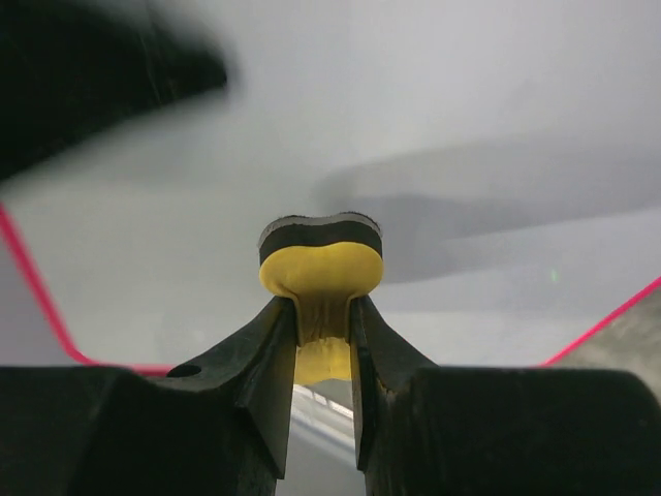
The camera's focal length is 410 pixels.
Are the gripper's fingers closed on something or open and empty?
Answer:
Closed on something
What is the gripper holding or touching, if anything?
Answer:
It is holding a yellow object with a black and grey layer at its far end.
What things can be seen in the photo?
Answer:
A black gripper, a yellow and black eraser-like object, a pale board-like surface with a pink edge, and a blurry dark shape at the top left.
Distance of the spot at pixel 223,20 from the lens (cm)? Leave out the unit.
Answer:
16.1
